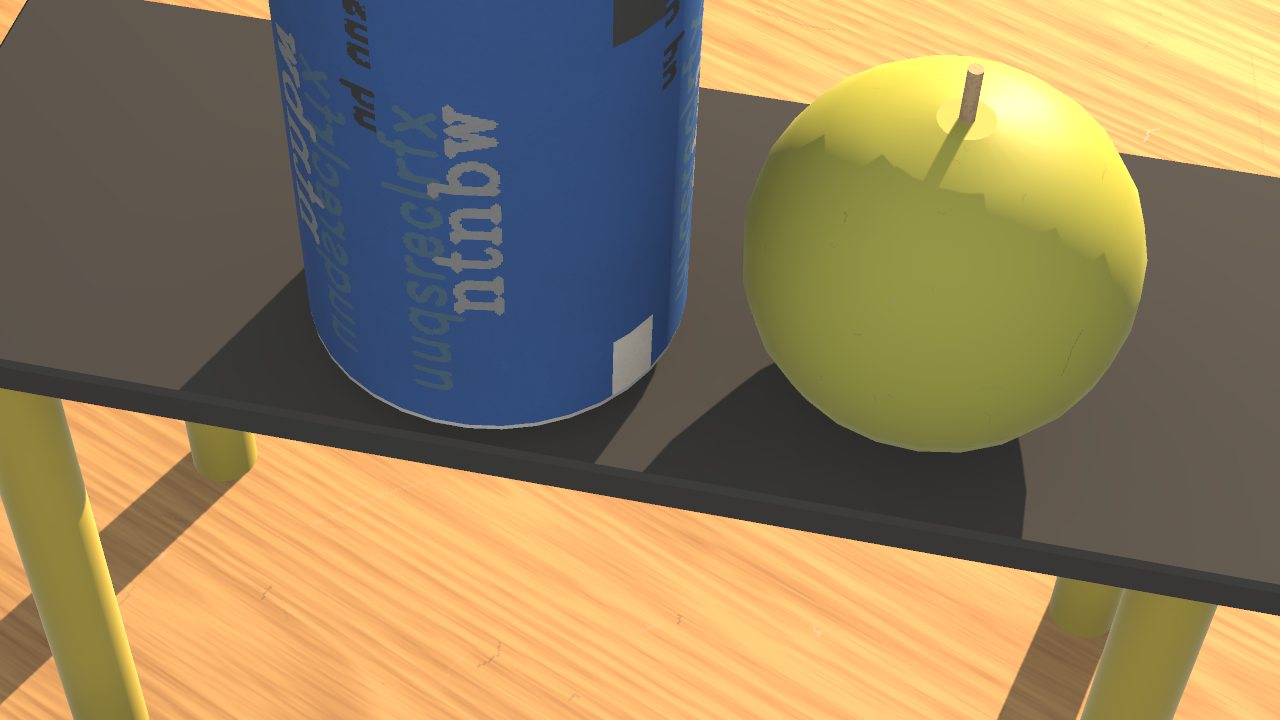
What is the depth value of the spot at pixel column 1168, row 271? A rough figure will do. Approximately 40 centimeters
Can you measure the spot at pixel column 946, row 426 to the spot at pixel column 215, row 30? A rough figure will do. Approximately 18 centimeters
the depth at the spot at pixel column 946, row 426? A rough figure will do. Approximately 34 centimeters
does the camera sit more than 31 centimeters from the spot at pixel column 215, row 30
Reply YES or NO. YES
